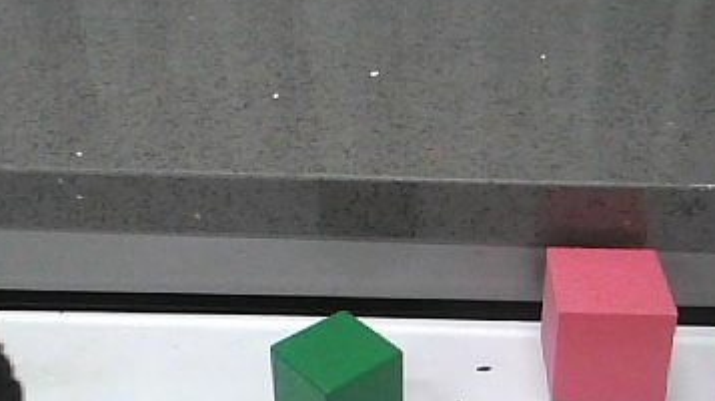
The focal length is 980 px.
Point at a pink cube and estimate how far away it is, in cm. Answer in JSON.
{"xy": [605, 301], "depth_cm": 49.9}
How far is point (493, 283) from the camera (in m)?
0.575
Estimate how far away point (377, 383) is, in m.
0.477
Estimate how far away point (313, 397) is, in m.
0.466
